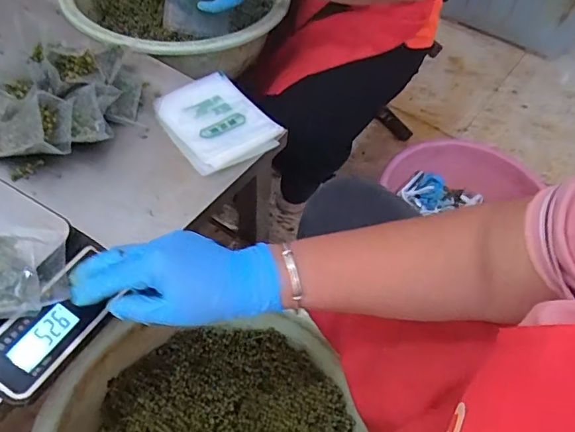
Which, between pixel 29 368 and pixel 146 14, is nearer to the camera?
pixel 29 368

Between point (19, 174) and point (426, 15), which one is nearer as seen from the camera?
point (19, 174)

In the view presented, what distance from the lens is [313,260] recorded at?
38.5cm

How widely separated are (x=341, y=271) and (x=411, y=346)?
16.4 cm

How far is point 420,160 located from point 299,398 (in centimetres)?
70.2

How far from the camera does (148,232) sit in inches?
21.32

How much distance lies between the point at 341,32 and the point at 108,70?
0.369 metres

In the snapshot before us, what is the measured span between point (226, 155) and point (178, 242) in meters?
0.230

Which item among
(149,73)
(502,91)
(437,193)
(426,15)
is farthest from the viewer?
(502,91)

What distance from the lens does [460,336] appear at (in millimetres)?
479

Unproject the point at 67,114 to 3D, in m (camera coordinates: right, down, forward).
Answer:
(-0.262, -0.121, 0.580)

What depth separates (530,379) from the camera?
235 mm

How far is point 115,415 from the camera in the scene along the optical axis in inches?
23.33

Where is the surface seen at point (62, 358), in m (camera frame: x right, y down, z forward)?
(-0.204, 0.129, 0.441)

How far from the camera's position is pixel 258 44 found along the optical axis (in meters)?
0.789

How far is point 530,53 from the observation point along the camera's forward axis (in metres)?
1.693

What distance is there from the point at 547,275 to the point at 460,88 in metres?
1.315

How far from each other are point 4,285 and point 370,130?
3.340 feet

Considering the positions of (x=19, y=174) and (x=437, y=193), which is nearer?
(x=19, y=174)

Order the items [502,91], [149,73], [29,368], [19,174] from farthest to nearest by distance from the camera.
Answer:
[502,91] → [149,73] → [19,174] → [29,368]

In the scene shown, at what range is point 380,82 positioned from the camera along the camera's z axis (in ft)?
2.969

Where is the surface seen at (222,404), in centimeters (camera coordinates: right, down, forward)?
(-8.0, 23.3, 60.3)

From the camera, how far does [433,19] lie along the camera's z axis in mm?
906
